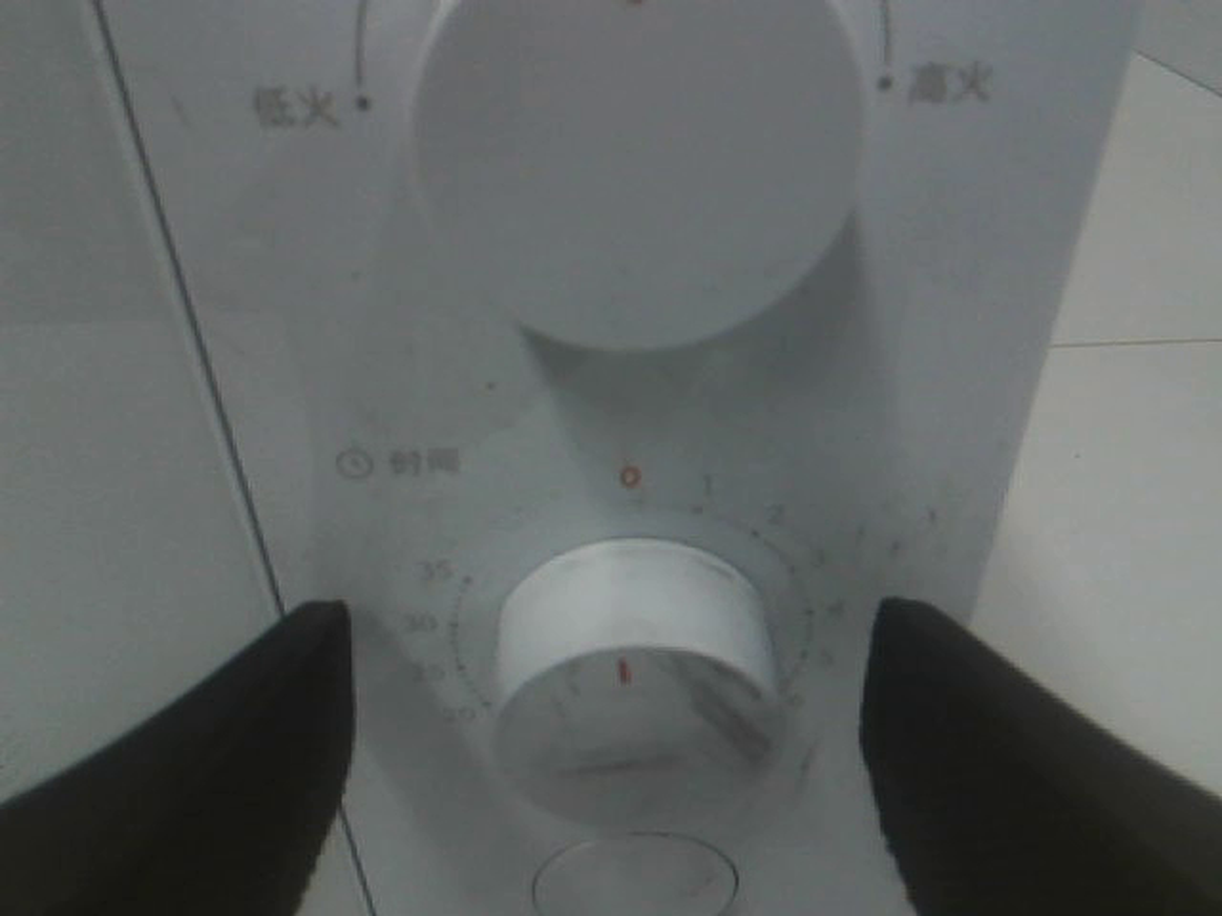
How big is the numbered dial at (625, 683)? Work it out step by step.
Physical size ≈ 3.4 cm
Opposite edges: (497, 683), (776, 683)
Apparent size = 776 - 497 = 279 px
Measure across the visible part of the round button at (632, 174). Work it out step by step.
Physical size ≈ 3.5 cm
Opposite edges: (413, 174), (854, 174)
Apparent size = 854 - 413 = 441 px
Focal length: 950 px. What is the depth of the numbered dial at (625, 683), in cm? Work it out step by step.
Distance = focal length × physical size / apparent size = 950 × 3.4 / 279 = 11.6 cm
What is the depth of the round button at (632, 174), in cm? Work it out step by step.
Distance = focal length × physical size / apparent size = 950 × 3.5 / 441 = 7.5 cm
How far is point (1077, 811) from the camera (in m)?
0.074
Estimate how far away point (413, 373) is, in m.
0.106
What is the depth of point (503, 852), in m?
0.159
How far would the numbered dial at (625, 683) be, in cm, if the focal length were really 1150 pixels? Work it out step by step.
Distance = focal length × physical size / apparent size = 1150 × 3.4 / 279 = 14.0 cm
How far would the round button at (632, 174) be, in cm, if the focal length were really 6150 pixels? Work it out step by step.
Distance = focal length × physical size / apparent size = 6150 × 3.5 / 441 = 48.8 cm
